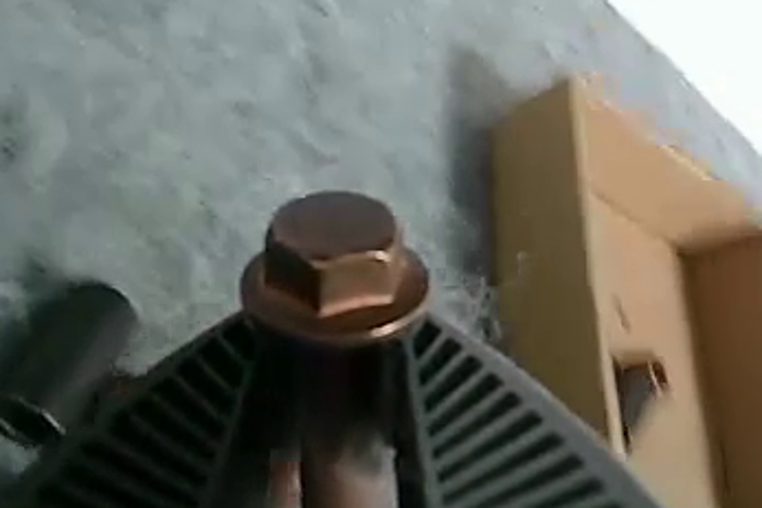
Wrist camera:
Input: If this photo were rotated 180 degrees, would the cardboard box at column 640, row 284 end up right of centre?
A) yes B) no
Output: B
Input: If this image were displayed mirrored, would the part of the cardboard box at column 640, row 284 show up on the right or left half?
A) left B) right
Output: A
